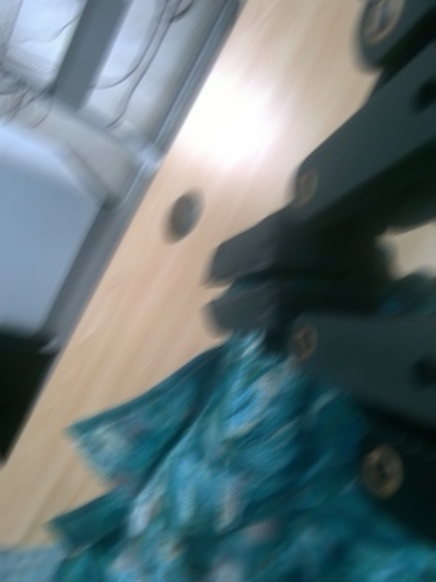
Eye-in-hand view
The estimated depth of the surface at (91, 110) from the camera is 2.24m.
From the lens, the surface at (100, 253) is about 1.84m away.
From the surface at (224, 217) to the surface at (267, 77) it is 0.13m.
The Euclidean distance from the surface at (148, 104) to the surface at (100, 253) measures 0.70m.
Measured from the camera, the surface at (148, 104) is 1.85m away.
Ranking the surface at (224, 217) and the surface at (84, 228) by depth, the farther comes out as the surface at (84, 228).
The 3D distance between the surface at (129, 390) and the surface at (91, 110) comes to 2.22m.
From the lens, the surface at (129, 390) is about 0.39m away.
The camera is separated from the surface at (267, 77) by 0.36m.
